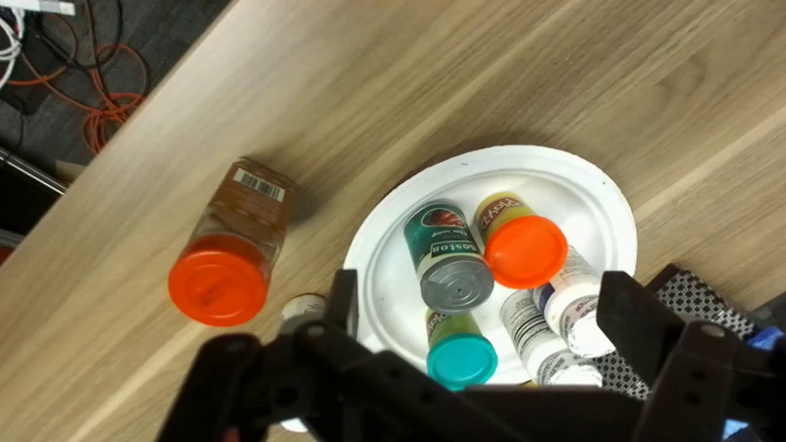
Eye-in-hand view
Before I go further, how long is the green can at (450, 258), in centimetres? Looks like 7.5 cm.
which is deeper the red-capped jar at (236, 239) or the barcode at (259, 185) That would be the barcode.
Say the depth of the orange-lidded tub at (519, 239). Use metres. It's roughly 0.270 m from the lens.
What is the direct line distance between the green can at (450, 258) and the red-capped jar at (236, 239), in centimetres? approx 11.9 cm
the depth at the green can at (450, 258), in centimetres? It's about 26.2 cm away.
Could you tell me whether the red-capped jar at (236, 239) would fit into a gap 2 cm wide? no
